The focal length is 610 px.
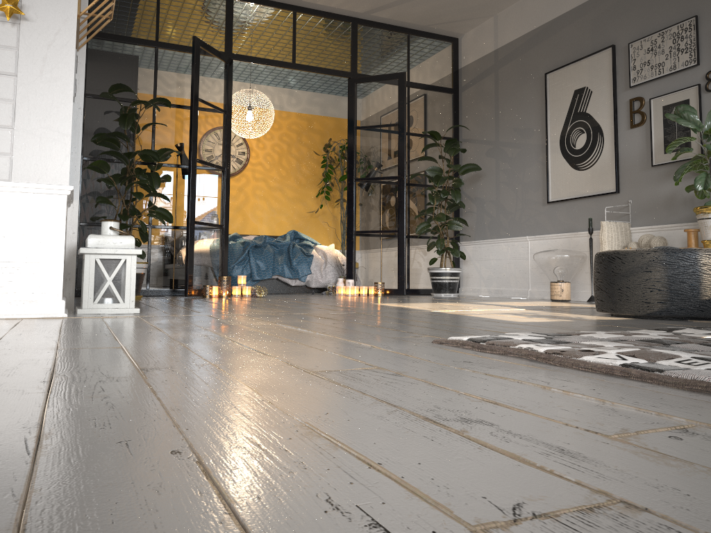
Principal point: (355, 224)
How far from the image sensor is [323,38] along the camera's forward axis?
6.50 meters

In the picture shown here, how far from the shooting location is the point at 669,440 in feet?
2.43

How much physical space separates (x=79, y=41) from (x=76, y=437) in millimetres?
3010

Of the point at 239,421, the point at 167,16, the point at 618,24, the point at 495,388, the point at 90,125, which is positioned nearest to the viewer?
the point at 239,421

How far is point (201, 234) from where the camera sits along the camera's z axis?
550 cm

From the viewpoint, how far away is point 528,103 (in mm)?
6035

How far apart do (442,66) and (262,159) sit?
3078 mm

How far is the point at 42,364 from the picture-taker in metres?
1.31

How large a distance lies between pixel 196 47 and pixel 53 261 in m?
3.21

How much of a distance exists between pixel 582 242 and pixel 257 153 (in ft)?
16.5

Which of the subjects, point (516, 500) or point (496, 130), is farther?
point (496, 130)

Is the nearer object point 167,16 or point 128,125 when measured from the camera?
point 128,125

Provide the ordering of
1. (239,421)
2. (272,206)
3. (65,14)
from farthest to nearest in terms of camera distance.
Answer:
(272,206), (65,14), (239,421)

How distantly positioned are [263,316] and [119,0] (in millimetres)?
4122

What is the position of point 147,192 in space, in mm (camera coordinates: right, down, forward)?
(-1908, -293, 5636)

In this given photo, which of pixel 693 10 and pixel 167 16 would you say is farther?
pixel 167 16

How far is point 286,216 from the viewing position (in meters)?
8.97

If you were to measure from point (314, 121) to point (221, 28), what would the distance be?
332 centimetres

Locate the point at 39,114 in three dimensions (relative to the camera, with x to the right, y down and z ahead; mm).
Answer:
(-1422, -498, 2769)

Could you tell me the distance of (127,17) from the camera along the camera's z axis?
5677mm

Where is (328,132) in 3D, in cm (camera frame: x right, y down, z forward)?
(-41, -141, 935)

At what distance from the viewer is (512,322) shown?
2.68 m

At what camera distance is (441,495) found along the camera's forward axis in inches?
21.4
